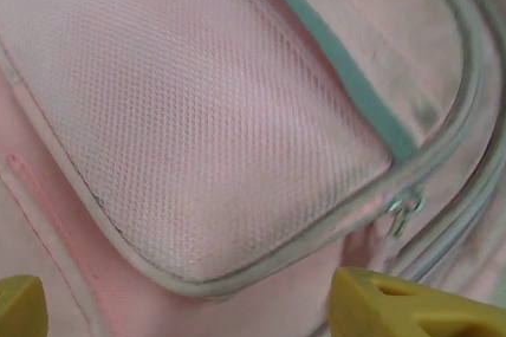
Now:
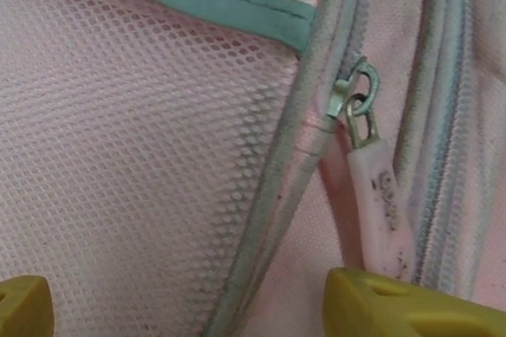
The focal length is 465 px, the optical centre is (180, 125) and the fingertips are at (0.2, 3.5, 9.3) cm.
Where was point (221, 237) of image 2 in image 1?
[283, 226]
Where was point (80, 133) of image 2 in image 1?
[240, 116]
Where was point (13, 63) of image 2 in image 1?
[224, 47]
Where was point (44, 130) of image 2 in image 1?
[218, 98]
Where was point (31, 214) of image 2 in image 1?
[171, 137]
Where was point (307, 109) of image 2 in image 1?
[379, 194]
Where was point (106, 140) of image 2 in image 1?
[253, 131]
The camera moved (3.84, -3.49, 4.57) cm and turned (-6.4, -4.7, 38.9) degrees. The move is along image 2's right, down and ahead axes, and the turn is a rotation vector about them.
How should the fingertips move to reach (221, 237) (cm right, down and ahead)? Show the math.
In image 1: (283, 226)
Lens distortion: small
Corrected for the turn = (283, 226) rotated by (6.4, 4.7, -38.9) degrees = (345, 78)
Parallax in y = 78 − 237 = -159 px
Pixels from centre = 78 − 125 = -47 px
Depth = (focal length × move down − pixels from centre × move ahead) ÷ parallax = (465 × (-3.49) − (-47) × 4.57) ÷ (-159) = (-1622.85 − (-214.79)) ÷ (-159) = -1408.06 ÷ (-159) = 8.9 cm
Right of the camera = (x − centre x) × depth ÷ focal length = (221 − 180) × 8.9 ÷ 465 = 0.8 cm
Down from the camera = (y − centre y) × depth ÷ focal length = (237 − 125) × 8.9 ÷ 465 = 2.1 cm
Offset = (right, down, depth) − fingertips = (0.8, 2.1, 8.9) − (0.2, 3.5, 9.3) = (0.6, -1.4, -0.4) cm
Would the fingertips close on that exact spot? maybe
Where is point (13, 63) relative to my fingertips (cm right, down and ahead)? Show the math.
In image 1: (224, 47)
Lens distortion: small
Corrected for the turn = (224, 47) rotated by (6.4, 4.7, -38.9) degrees = (183, -28)
Parallax in x = 183 − 13 = 170 px
Pixels from centre = 183 − 180 = 3 px
Depth = (focal length × move right − pixels from centre × move ahead) ÷ parallax = (465 × 3.84 − 3 × 4.57) ÷ 170 = (1785.6 − 13.71) ÷ 170 = 1771.89 ÷ 170 = 10.4 cm
Right of the camera = (x − centre x) × depth ÷ focal length = (13 − 180) × 10.4 ÷ 465 = -3.7 cm
Down from the camera = (y − centre y) × depth ÷ focal length = (63 − 125) × 10.4 ÷ 465 = -1.4 cm
Offset = (right, down, depth) − fingertips = (-3.7, -1.4, 10.4) − (0.2, 3.5, 9.3) = (-3.9, -4.9, 1.1) cm
Would the fingertips close on that exact spot? no
